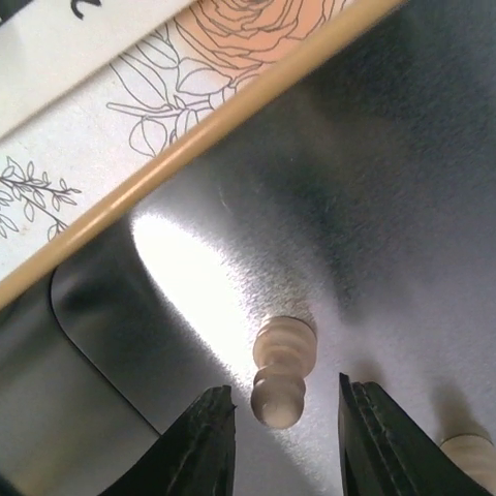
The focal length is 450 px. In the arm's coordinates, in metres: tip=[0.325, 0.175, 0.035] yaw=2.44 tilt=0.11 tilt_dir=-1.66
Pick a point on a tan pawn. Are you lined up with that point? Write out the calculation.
Tan pawn: pixel (285, 345)
Where the gripper would land: (295, 409)
Gap right in the image ≈ -0.003 m
Gap up in the image ≈ 0.007 m
Image right, in the arm's axes = (cos(yaw), sin(yaw)) = (cos(2.44), sin(2.44)) = (-0.764, 0.645)
Image up, in the arm's axes = (-sin(yaw), cos(yaw)) = (-0.645, -0.764)
Move = gap right × image right + gap up × image up = -0.003 × (-0.764, 0.645) + 0.007 × (-0.645, -0.764) = (-0.002, -0.007) m
Target = tip + move = (0.325, 0.175) + (-0.002, -0.007) = (0.323, 0.168) m
Length of the move = √((-0.002)² + (-0.007)²) = 0.007 m
Lined up (within 0.02 m)? 0.007 < 0.02, so yes
